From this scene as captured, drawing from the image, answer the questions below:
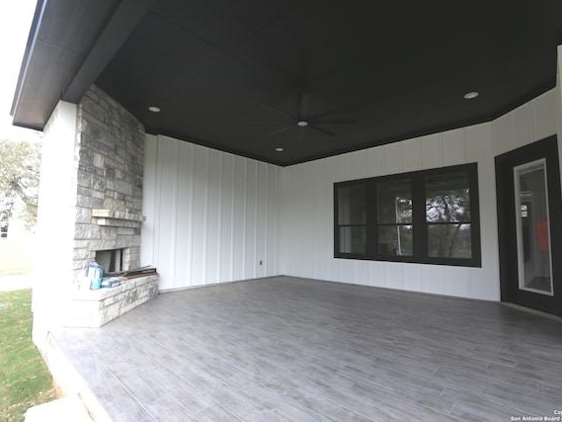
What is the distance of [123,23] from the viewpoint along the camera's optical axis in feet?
6.94

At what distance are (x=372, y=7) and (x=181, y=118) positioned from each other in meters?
3.43

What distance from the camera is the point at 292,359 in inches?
93.7

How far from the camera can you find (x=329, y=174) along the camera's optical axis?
6768 mm

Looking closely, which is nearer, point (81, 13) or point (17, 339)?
point (81, 13)

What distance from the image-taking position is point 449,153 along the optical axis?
509 centimetres

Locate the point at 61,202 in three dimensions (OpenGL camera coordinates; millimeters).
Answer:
(-2564, 104, -3273)

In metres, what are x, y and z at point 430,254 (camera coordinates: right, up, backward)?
(2.76, -0.81, -5.23)

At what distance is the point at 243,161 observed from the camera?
6.72 m

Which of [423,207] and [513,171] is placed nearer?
[513,171]

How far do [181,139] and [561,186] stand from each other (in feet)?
19.2

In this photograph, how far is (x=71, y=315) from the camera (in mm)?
3091

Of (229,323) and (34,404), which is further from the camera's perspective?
(229,323)

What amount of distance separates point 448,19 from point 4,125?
34.7ft

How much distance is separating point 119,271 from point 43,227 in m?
1.14

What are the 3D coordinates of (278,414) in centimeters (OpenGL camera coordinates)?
(-2, -117, -161)

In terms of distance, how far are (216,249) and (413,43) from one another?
4.87 m

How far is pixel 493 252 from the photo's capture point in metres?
4.55

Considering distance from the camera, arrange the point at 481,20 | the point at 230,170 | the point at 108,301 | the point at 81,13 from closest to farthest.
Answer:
the point at 81,13, the point at 481,20, the point at 108,301, the point at 230,170

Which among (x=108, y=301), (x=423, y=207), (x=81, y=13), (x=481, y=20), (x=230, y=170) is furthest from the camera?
(x=230, y=170)

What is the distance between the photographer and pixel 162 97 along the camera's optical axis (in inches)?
158

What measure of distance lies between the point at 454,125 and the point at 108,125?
5543 mm

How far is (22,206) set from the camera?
29.7ft
